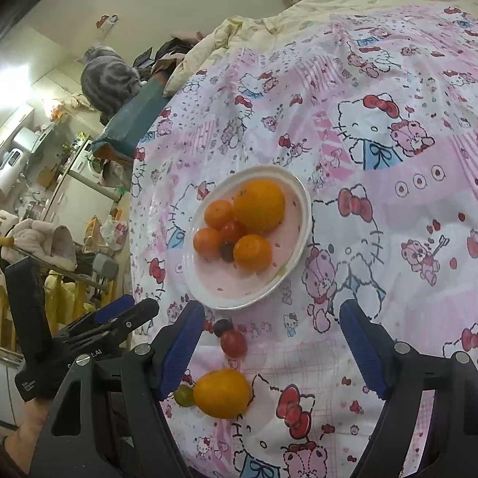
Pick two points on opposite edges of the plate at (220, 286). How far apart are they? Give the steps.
True size ≈ 19.5 cm
Edge pixels: (192, 295), (298, 179)
Apparent size = √((298 - 192)² + (295 - 179)²) = 157 px
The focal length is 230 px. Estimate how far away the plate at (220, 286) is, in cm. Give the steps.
Distance = focal length · true size / apparent size = 230 · 19.5 / 157 = 28.6 cm
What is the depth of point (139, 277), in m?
0.370
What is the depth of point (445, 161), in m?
0.172
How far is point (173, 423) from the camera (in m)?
0.220
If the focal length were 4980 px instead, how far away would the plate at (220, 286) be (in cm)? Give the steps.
Distance = focal length · true size / apparent size = 4980 · 19.5 / 157 = 618.5 cm
